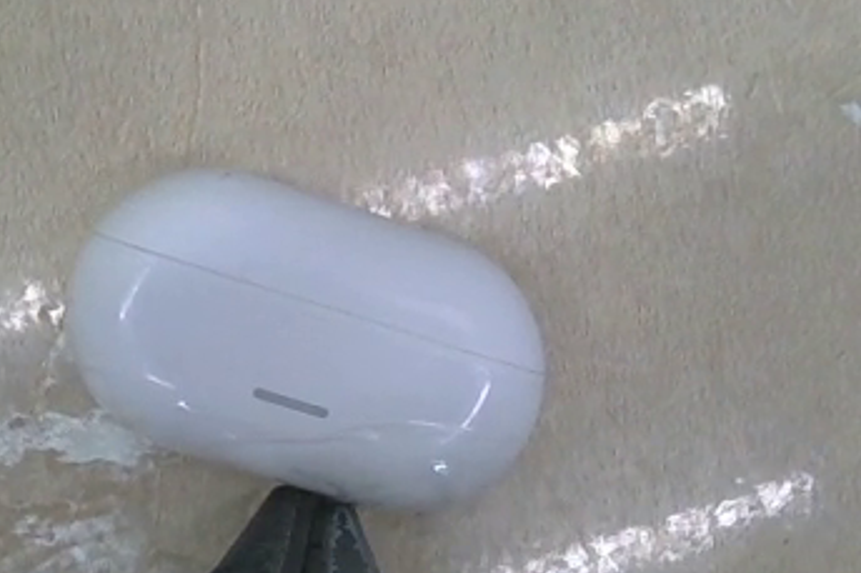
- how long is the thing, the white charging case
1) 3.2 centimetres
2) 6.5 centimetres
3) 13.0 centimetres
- 2
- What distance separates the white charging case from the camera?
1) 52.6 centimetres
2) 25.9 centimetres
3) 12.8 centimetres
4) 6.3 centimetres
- 3
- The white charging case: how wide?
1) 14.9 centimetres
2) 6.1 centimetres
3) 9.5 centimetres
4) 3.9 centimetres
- 4
